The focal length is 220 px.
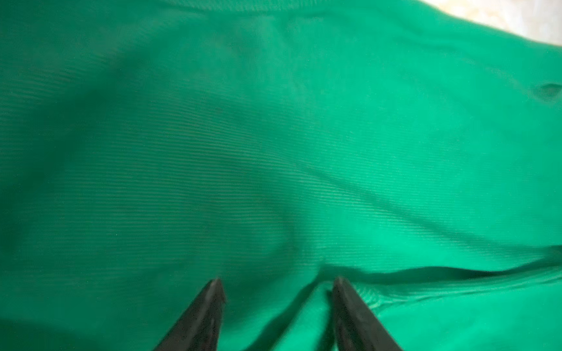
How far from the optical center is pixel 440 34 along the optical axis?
0.139 metres

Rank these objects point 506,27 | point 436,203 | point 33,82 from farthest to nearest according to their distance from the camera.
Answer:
point 506,27 > point 436,203 > point 33,82

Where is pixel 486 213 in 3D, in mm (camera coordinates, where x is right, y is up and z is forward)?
(130, -22, 142)

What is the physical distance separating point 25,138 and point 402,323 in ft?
0.635

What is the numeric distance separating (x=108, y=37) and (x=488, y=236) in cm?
23.2

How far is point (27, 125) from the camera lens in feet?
0.283

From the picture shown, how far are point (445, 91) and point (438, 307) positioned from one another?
0.393ft

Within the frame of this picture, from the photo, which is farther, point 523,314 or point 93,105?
point 523,314

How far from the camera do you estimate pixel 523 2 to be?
0.173 m

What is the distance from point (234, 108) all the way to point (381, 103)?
0.083m

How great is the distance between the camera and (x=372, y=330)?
68 mm

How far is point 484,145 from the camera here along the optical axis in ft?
0.471

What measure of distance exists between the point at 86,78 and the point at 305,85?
10.1cm

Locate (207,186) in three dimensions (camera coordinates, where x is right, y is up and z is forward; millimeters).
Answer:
(-36, -5, 106)

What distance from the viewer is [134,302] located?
97mm

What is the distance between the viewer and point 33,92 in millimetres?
86

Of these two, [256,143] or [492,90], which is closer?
[256,143]

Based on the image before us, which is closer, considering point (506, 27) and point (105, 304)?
point (105, 304)

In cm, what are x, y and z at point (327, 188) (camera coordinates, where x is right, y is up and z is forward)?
(2.4, -0.6, 11.6)

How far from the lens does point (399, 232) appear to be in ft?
0.404

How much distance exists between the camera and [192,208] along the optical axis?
4.14 inches

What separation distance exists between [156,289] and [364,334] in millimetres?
88

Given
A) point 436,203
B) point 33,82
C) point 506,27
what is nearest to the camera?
point 33,82
